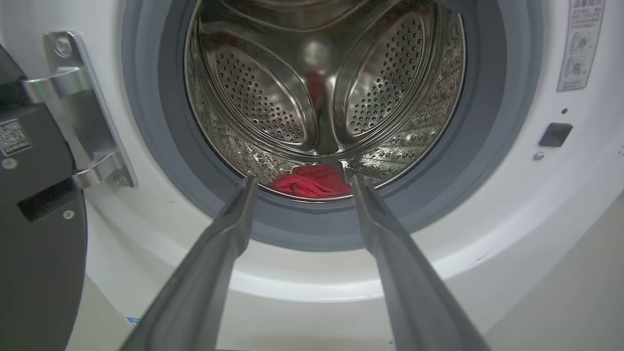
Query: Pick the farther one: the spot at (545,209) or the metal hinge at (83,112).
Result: the spot at (545,209)
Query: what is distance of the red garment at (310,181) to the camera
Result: approximately 370 mm
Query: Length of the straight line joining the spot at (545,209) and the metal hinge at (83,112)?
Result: approximately 447 mm
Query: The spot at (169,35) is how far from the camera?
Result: approximately 184 mm
